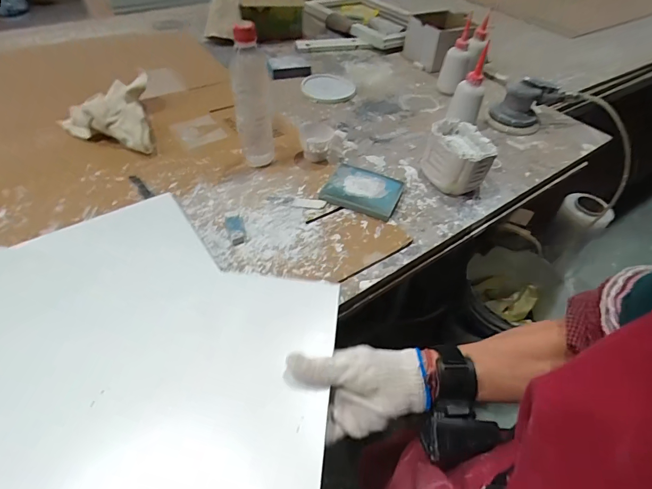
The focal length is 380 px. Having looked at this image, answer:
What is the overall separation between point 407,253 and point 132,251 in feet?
1.25

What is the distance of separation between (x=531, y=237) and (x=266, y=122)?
88.3 cm

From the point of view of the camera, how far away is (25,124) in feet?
2.36

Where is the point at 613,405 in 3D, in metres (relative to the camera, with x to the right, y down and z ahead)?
(0.119, 0.066, 0.156)

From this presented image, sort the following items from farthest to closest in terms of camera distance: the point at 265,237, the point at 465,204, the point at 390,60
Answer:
the point at 390,60 → the point at 465,204 → the point at 265,237

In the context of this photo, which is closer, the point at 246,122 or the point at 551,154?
the point at 246,122

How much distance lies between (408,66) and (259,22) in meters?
0.46

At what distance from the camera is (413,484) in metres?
0.33

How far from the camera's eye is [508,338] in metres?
0.36

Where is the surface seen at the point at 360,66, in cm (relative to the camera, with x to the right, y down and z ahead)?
(8.9, -46.4, 98.4)

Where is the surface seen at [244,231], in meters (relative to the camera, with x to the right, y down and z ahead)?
(-0.121, -0.019, 0.563)

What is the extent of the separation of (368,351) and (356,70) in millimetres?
798

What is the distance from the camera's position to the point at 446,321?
3.752 ft

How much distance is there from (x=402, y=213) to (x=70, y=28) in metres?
1.06

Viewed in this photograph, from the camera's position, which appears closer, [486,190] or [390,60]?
[486,190]

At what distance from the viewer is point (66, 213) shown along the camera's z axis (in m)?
0.57

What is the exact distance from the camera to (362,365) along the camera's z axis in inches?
14.19

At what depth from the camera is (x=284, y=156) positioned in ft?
2.29

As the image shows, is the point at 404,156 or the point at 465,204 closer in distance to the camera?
the point at 465,204

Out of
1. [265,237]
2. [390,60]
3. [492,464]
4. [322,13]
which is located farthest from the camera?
[322,13]

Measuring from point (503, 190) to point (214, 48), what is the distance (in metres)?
0.83

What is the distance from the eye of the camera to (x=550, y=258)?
1.17 meters

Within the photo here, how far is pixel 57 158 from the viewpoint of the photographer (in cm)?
65.9
